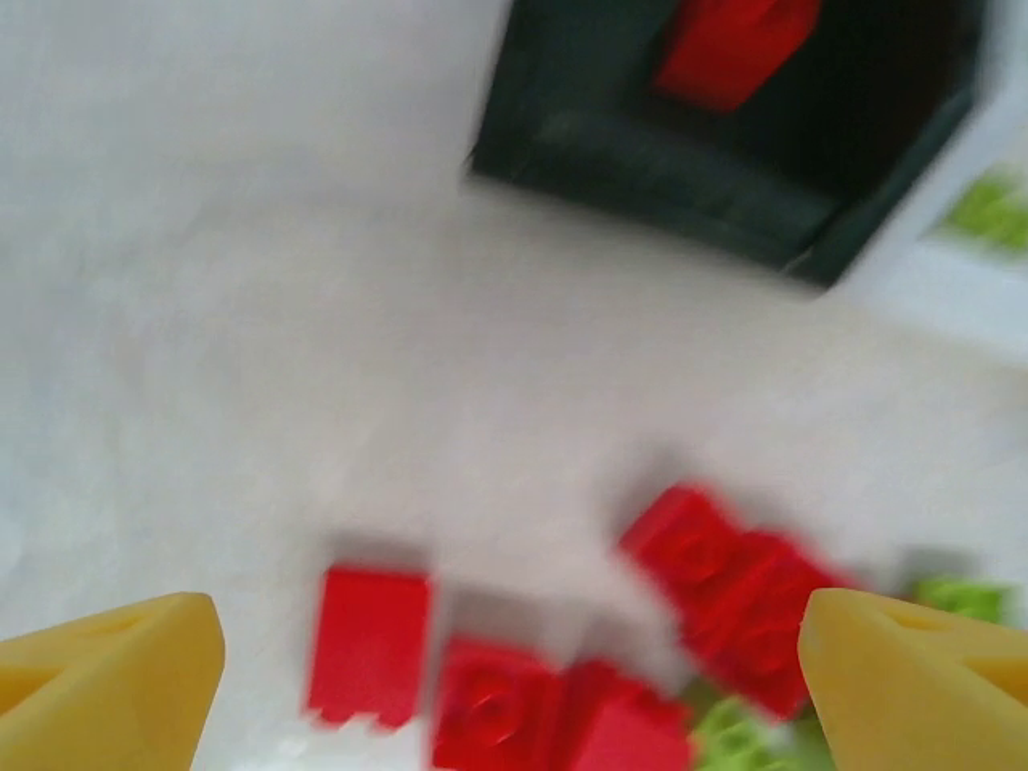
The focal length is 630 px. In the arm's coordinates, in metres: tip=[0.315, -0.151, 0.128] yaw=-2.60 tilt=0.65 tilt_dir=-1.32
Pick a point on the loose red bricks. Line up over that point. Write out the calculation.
Loose red bricks: pixel (370, 643)
Going straight down, the gripper lands at: (434, 557)
Gap right in the picture: about -0.019 m
Gap up in the picture: about -0.022 m
Picture right, in the arm's axes = (cos(yaw), sin(yaw)) = (cos(-2.60), sin(-2.60)) = (-0.857, -0.516)
Picture up, in the arm's axes = (-sin(yaw), cos(yaw)) = (0.516, -0.857)
Move = gap right * picture right + gap up * picture up = -0.019 * (-0.857, -0.516) + (-0.022) * (0.516, -0.857) = (0.005, 0.029) m
New position = tip + move = (0.315, -0.151) + (0.005, 0.029) = (0.320, -0.122) m
Length of the move = sqrt(0.005^2 + 0.029^2) = 0.029 m
Lined up already (within 0.02 m)? 0.029 >= 0.02, so no
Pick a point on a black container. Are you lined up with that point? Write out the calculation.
Black container: pixel (675, 177)
Going straight down, the gripper lands at: (434, 557)
Gap right in the picture: about 0.063 m
Gap up in the picture: about 0.108 m
Picture right, in the arm's axes = (cos(yaw), sin(yaw)) = (cos(-2.60), sin(-2.60)) = (-0.857, -0.516)
Picture up, in the arm's axes = (-sin(yaw), cos(yaw)) = (0.516, -0.857)
Move = gap right * picture right + gap up * picture up = 0.063 * (-0.857, -0.516) + 0.108 * (0.516, -0.857) = (0.002, -0.125) m
New position = tip + move = (0.315, -0.151) + (0.002, -0.125) = (0.317, -0.276) m
Length of the move = sqrt(0.002^2 + (-0.125)^2) = 0.125 m
Lined up (within 0.02 m)? 0.125 >= 0.02, so no
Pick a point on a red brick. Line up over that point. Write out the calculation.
Red brick: pixel (736, 45)
Going straight down, the gripper lands at: (434, 557)
Gap right in the picture: about 0.085 m
Gap up in the picture: about 0.153 m
Picture right, in the arm's axes = (cos(yaw), sin(yaw)) = (cos(-2.60), sin(-2.60)) = (-0.857, -0.516)
Picture up, in the arm's axes = (-sin(yaw), cos(yaw)) = (0.516, -0.857)
Move = gap right * picture right + gap up * picture up = 0.085 * (-0.857, -0.516) + 0.153 * (0.516, -0.857) = (0.006, -0.175) m
New position = tip + move = (0.315, -0.151) + (0.006, -0.175) = (0.321, -0.326) m
Length of the move = sqrt(0.006^2 + (-0.175)^2) = 0.175 m
Lined up already (within 0.02 m)? 0.175 >= 0.02, so no
